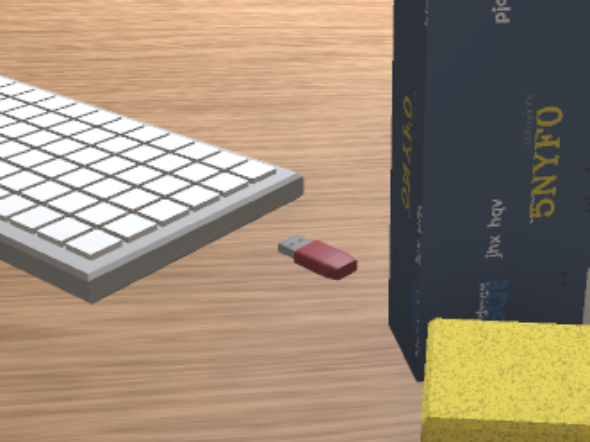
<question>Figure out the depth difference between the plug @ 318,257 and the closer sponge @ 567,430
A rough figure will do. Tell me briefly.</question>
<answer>Approximately 16 centimetres.</answer>
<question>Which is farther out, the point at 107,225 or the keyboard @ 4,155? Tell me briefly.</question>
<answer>Probably the keyboard @ 4,155.</answer>
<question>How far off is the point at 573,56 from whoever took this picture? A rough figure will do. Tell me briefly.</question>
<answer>Roughly 32 centimetres from the viewpoint.</answer>
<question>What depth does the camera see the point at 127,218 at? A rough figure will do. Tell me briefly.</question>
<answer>About 45 centimetres.</answer>
